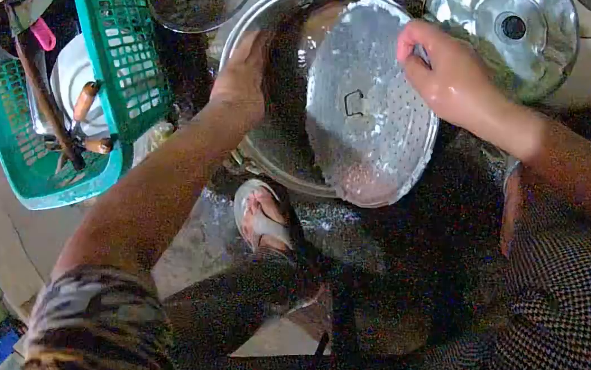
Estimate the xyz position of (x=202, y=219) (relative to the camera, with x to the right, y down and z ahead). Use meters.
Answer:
(-0.198, 0.073, 0.714)

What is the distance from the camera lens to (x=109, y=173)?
423 mm

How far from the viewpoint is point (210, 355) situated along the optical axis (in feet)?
1.63

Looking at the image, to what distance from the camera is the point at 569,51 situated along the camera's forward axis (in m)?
0.39

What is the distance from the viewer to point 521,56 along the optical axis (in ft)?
1.40

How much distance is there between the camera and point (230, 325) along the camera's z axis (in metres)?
0.52

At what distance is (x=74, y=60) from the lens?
1.476 ft

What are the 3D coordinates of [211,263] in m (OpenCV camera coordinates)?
(-0.193, 0.178, 0.758)

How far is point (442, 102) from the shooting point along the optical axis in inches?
11.71

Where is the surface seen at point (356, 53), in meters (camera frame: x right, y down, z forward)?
(0.079, -0.175, 0.430)

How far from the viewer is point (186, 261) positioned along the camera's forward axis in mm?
786

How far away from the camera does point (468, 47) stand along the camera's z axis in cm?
27.3
